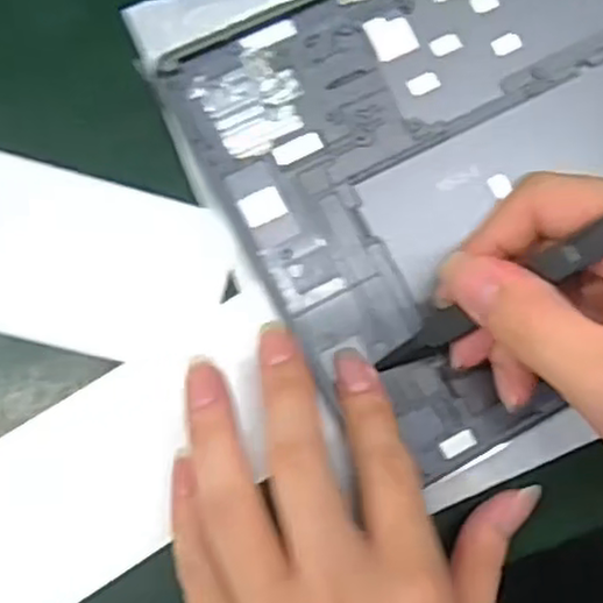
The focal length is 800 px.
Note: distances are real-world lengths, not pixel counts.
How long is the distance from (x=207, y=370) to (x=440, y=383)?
0.261ft

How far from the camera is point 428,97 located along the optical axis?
0.286 meters

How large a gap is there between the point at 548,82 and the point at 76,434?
0.671ft

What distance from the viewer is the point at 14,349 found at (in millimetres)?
279

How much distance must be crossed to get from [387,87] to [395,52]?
13mm

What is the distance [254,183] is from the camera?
283 mm

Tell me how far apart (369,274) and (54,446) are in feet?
0.386

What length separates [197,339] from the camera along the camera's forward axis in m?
0.278

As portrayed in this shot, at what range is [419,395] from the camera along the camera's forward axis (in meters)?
0.272

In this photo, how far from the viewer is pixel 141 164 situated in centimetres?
29.1

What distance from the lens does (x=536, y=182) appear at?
0.223 metres

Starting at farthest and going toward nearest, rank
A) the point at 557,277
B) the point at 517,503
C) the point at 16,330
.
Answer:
1. the point at 16,330
2. the point at 517,503
3. the point at 557,277

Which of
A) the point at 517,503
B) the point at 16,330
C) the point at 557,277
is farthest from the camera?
the point at 16,330

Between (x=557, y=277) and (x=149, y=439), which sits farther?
(x=149, y=439)

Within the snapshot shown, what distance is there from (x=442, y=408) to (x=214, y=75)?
0.450ft

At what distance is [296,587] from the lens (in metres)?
0.222

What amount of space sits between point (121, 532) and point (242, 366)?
2.62 inches

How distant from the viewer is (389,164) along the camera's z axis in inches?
11.14

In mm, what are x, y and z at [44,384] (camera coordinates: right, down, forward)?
(-81, 28, 278)

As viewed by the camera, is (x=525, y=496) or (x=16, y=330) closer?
(x=525, y=496)

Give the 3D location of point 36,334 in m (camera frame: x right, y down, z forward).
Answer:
(-0.084, 0.012, 0.281)

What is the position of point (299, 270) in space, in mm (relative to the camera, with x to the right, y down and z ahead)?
(1, -10, 281)

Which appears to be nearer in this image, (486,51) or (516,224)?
(516,224)
